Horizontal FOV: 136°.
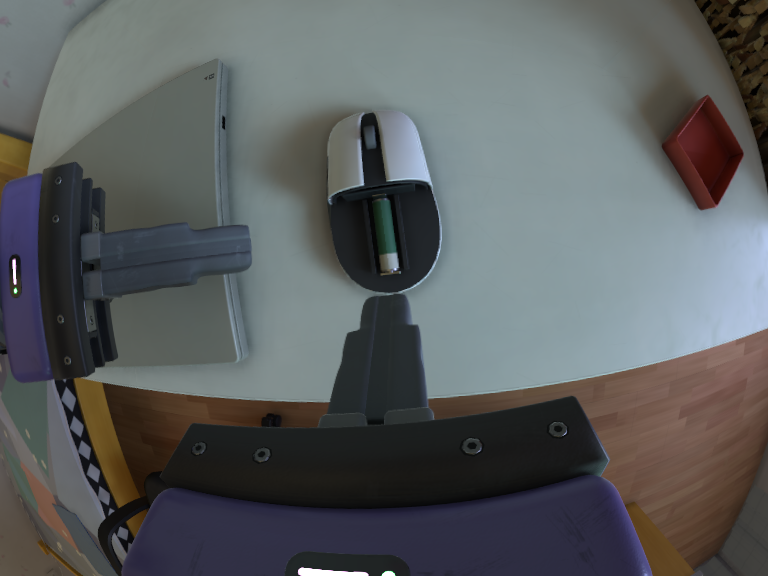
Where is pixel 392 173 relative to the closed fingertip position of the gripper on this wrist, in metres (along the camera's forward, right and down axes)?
(0.017, 0.002, -0.078)

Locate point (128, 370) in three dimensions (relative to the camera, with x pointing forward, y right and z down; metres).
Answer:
(0.240, -0.250, 0.081)

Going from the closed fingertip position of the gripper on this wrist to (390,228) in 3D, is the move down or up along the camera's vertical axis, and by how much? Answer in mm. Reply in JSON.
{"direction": "up", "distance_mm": 51}

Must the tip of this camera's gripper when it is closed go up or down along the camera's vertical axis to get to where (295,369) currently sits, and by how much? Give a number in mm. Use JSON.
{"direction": "down", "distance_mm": 43}

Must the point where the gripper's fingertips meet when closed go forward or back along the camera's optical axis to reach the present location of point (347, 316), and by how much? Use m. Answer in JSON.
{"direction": "forward", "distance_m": 0.062}

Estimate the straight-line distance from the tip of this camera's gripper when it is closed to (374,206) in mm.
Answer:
75

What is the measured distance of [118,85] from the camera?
0.230 m

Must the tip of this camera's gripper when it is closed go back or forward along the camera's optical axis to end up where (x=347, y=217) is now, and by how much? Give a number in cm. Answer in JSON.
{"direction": "forward", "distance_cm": 4.7}

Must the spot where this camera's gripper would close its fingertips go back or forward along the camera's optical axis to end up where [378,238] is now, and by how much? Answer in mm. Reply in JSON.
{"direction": "forward", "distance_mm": 38}

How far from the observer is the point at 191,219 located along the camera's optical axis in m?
0.205

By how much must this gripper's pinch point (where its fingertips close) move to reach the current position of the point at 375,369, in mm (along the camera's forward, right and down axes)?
(-54, -5, 10)

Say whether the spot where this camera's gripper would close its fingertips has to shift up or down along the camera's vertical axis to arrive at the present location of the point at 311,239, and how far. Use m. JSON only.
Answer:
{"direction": "up", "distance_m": 0.049}

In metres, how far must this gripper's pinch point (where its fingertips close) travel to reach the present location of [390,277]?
0.052

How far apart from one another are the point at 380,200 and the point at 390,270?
0.139ft

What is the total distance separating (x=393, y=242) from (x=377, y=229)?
0.041ft

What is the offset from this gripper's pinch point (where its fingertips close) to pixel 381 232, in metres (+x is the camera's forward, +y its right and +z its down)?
(0.036, -0.004, -0.048)

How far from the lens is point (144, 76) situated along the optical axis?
0.225 m

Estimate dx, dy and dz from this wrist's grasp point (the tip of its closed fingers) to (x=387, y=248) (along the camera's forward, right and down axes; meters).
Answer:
(0.036, -0.001, -0.039)

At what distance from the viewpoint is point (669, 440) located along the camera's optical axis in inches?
34.63
